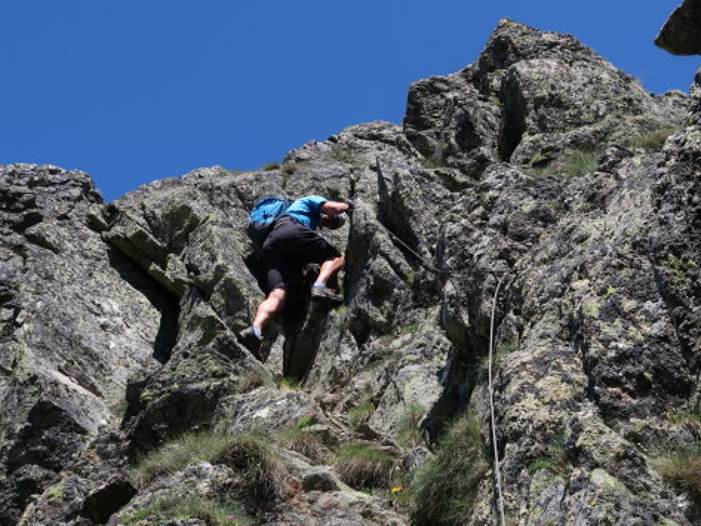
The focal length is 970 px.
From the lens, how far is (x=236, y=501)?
10444 millimetres

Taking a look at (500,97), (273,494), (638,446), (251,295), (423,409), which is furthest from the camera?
(500,97)

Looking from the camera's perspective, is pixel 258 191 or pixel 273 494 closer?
pixel 273 494

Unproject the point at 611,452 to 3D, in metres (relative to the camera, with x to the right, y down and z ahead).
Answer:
(2.17, 1.58, 8.12)

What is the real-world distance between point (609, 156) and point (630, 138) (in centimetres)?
237

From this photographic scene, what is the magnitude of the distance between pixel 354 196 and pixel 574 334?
13.6 meters

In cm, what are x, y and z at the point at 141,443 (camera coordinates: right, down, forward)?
(-283, 245, 1314)

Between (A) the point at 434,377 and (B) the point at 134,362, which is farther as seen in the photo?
(B) the point at 134,362

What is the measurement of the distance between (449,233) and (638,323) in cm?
528

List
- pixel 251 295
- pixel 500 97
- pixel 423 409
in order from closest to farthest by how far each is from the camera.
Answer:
pixel 423 409 → pixel 251 295 → pixel 500 97

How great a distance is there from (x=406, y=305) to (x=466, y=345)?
383cm

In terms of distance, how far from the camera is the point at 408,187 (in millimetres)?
18854

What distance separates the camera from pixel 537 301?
11210 mm

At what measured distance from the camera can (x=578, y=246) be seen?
11315 mm

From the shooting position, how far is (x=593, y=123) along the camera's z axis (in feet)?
60.1

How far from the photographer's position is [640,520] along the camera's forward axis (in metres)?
7.43

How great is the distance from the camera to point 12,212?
24.5 meters

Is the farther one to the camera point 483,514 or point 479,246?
point 479,246

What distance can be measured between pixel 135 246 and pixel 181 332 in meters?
4.56

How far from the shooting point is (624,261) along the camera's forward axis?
10118 mm

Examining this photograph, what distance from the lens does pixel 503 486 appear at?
9.33 meters

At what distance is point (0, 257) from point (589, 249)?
634 inches

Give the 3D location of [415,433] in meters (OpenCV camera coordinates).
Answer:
(0.87, 2.27, 12.97)
